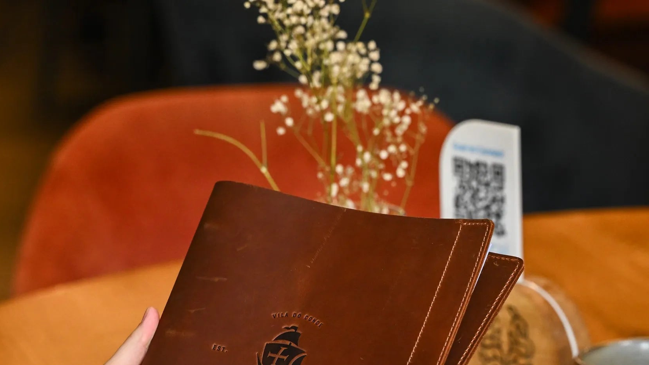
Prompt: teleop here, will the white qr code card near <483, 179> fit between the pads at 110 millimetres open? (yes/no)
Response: Yes.

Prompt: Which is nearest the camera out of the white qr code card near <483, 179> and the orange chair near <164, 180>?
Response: The white qr code card.

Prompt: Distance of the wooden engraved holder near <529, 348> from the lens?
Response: Approx. 1159 millimetres.

